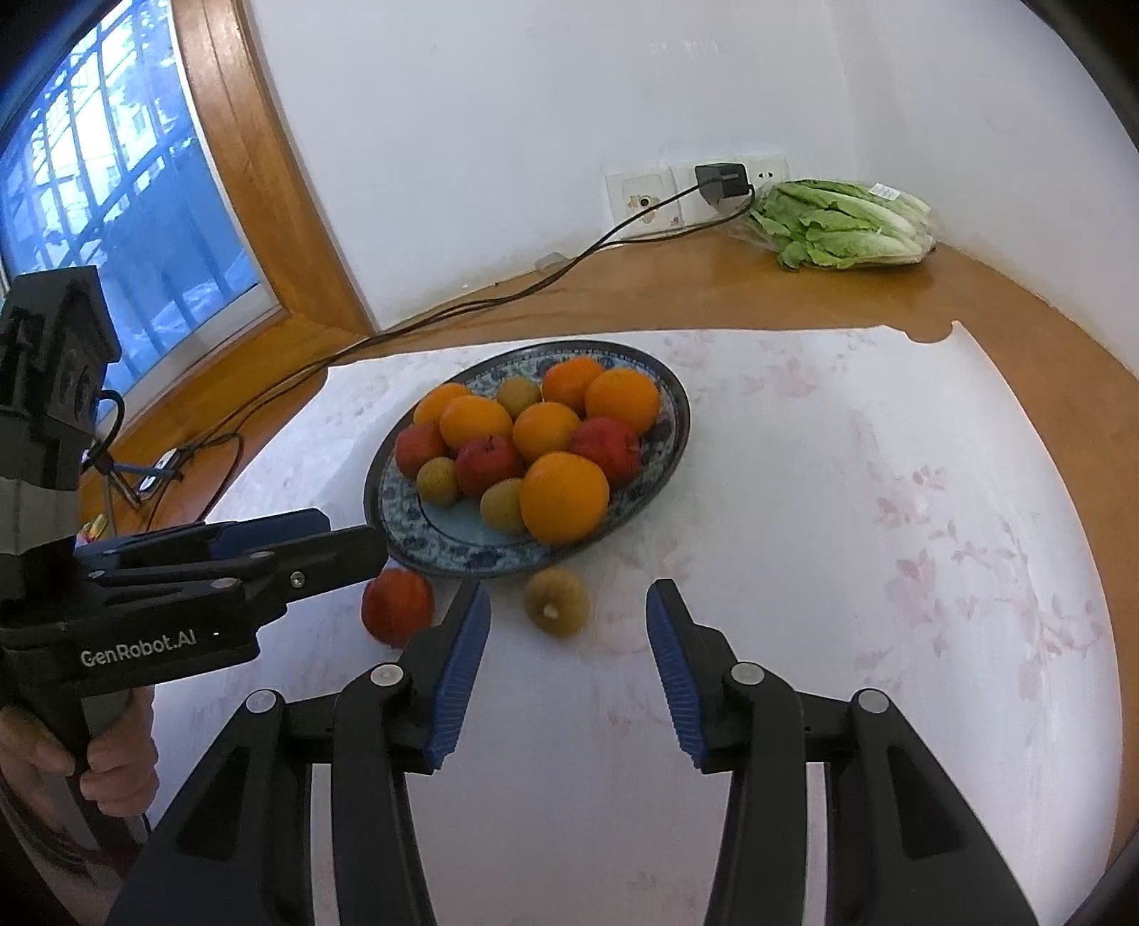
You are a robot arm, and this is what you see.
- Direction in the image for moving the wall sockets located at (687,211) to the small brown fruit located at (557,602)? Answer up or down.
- down
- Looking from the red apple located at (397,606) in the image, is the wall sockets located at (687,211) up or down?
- up
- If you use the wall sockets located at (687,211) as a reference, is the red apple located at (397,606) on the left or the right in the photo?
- left
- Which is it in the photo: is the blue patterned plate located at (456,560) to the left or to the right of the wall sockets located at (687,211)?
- left
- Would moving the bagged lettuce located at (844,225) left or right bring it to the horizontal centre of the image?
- left
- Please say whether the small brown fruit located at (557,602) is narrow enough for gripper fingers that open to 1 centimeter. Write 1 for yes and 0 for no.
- 0
